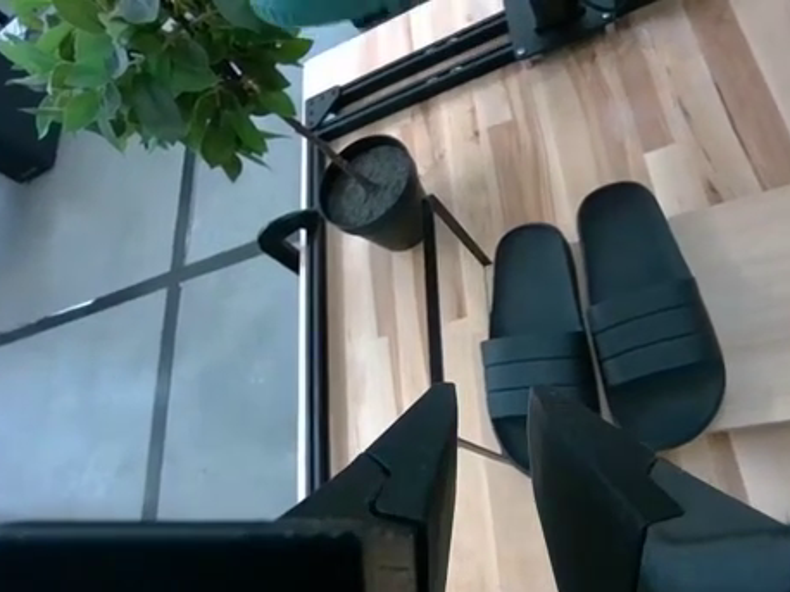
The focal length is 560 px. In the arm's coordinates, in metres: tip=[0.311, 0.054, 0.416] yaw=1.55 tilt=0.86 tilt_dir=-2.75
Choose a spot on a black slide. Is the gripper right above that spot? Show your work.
Black slide: pixel (659, 356)
Going straight down, the gripper lands at: (688, 527)
Gap right in the image ≈ 0.005 m, after correcting for the viewing angle (in raw pixels, the point is left of the landing spot)
Gap up in the image ≈ 0.121 m
Image right, in the arm's axes = (cos(yaw), sin(yaw)) = (cos(1.55), sin(1.55)) = (0.021, 1.000)
Image up, in the arm's axes = (-sin(yaw), cos(yaw)) = (-1.000, 0.021)
Move = gap right × image right + gap up × image up = 0.005 × (0.021, 1.000) + 0.121 × (-1.000, 0.021) = (-0.121, 0.008) m
Goal = tip + move = (0.311, 0.054) + (-0.121, 0.008) = (0.190, 0.062) m
Length of the move = √((-0.121)² + 0.008²) = 0.121 m
Lined up (within 0.02 m)? 0.121 ≥ 0.02, so no
